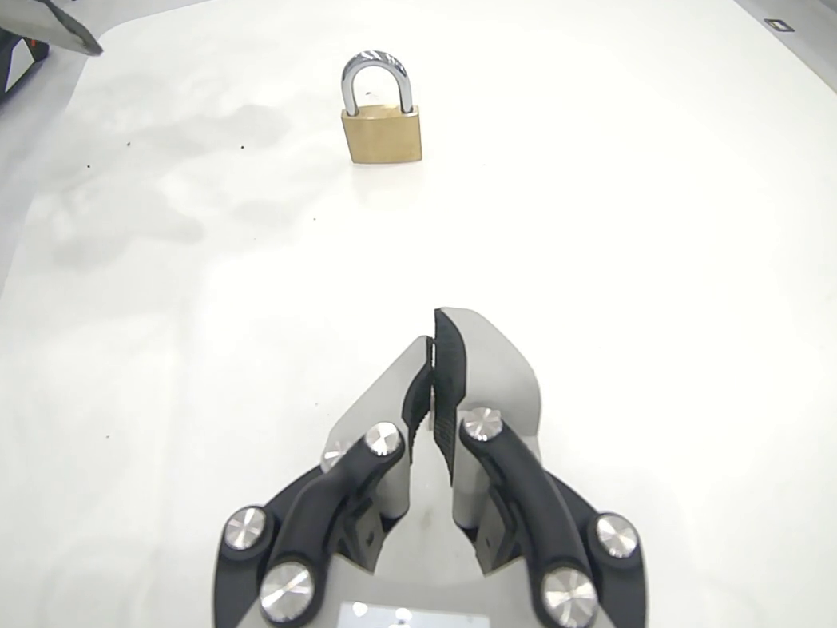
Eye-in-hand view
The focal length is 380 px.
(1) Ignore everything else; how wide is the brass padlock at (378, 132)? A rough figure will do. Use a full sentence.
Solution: The brass padlock at (378, 132) has a width of 4 cm.
